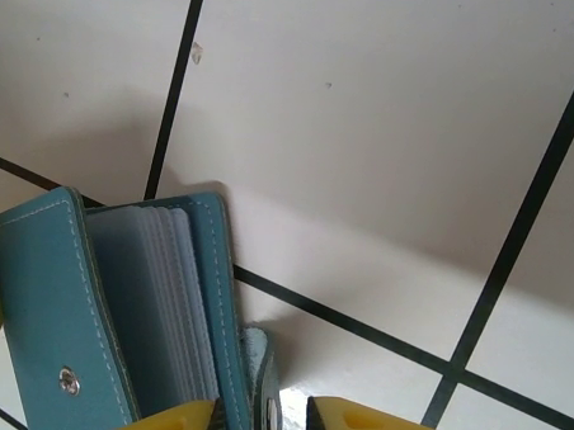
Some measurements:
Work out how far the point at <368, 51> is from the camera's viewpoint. 12.7 centimetres
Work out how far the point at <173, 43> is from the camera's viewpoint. 14.6 centimetres
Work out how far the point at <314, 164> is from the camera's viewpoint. 13.5 centimetres
